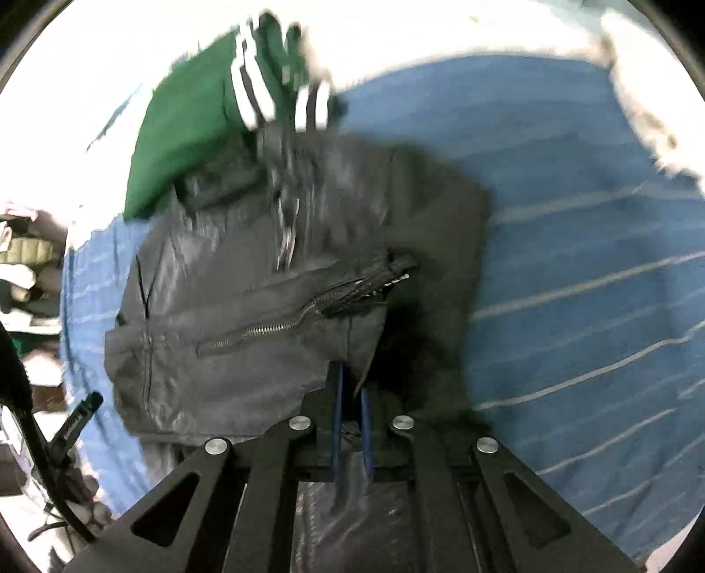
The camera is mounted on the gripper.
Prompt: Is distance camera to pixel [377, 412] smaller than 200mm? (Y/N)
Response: Y

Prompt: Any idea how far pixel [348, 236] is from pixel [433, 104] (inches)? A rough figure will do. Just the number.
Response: 4

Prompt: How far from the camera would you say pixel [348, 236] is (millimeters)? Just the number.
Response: 127

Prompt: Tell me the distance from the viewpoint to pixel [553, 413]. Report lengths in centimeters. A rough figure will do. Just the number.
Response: 10

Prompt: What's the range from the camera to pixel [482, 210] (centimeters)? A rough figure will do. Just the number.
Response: 11

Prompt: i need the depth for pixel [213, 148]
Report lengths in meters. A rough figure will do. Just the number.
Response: 0.17

